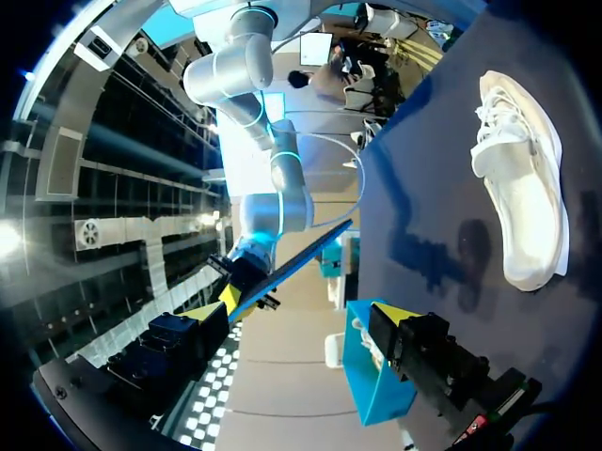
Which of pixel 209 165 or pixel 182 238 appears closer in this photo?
pixel 182 238

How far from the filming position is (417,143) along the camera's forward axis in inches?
16.77

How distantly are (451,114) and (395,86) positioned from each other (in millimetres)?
1926

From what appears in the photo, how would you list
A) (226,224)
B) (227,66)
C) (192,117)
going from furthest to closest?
(226,224) > (192,117) > (227,66)

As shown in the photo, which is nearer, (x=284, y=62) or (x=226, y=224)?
(x=284, y=62)

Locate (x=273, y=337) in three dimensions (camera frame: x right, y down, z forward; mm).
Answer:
(-349, 1448, 2381)

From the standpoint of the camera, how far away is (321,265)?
5.840ft

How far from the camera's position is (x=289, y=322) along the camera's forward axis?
8.493ft

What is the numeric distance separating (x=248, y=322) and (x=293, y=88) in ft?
9.921

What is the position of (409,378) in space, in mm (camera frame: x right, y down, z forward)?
(45, 60, 54)

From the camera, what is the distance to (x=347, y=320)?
69.5 centimetres

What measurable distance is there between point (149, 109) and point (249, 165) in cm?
432.9

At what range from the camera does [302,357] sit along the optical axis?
212.1cm

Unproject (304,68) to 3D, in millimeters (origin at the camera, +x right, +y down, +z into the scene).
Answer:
(64, -2081, 1928)

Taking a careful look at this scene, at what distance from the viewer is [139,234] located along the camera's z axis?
354.6 cm

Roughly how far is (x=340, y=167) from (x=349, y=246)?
91.1 cm

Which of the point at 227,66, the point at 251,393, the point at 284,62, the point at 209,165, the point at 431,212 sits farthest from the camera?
the point at 209,165

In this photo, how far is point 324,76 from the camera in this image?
1.518m

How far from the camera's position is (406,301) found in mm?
502

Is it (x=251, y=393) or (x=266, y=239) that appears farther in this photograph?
(x=251, y=393)

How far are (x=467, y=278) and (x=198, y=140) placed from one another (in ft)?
23.425

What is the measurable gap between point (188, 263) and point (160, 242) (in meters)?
1.447

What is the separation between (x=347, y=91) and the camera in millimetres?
1489
